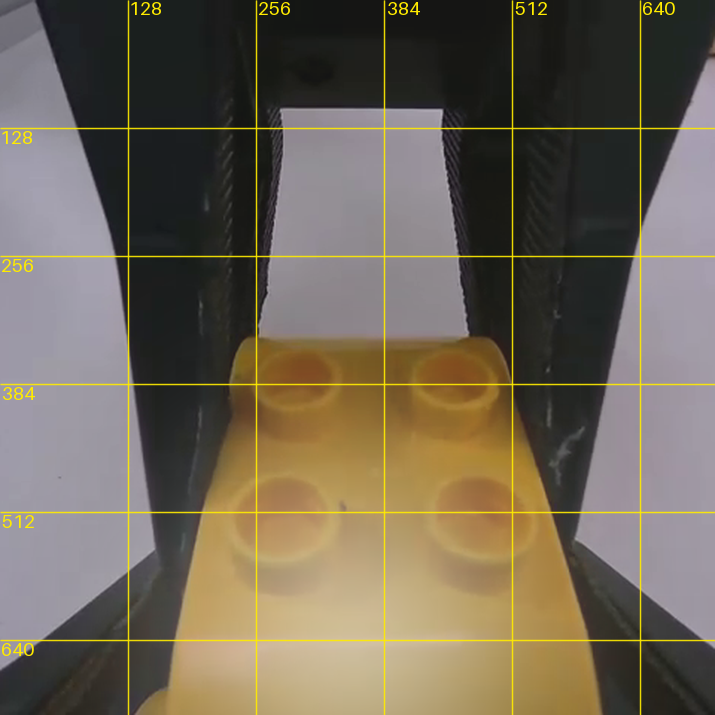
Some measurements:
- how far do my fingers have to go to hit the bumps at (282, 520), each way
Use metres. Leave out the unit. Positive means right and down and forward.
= (-0.009, -0.035, -0.026)
